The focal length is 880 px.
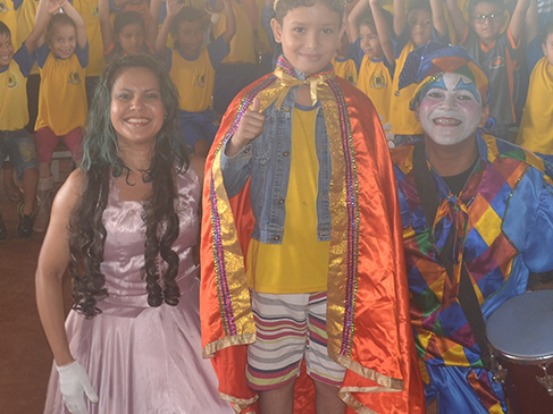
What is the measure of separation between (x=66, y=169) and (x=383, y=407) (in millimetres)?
5960

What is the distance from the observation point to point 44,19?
6.10 metres

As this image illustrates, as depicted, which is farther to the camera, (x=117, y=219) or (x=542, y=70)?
(x=542, y=70)

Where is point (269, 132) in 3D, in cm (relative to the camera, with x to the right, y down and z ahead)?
(-2, -23, 272)

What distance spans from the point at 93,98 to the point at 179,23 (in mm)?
3423

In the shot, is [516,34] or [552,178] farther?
[516,34]

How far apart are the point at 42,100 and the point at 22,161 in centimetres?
45

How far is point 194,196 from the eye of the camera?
2990 millimetres

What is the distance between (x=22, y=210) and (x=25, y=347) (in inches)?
79.3

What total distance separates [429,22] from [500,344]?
387 centimetres

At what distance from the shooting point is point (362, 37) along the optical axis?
6.14 metres

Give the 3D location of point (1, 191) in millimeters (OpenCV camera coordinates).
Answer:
(-2213, -129, 7264)

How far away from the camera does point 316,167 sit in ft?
8.99

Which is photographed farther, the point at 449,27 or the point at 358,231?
the point at 449,27

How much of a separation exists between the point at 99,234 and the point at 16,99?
3452 millimetres

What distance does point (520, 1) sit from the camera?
19.1ft

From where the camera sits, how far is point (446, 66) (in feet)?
9.47

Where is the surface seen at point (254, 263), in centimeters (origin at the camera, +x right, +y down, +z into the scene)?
(-7, 18, 275)

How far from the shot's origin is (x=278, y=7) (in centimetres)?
270

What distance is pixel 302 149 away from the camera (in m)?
2.73

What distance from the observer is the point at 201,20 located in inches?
250
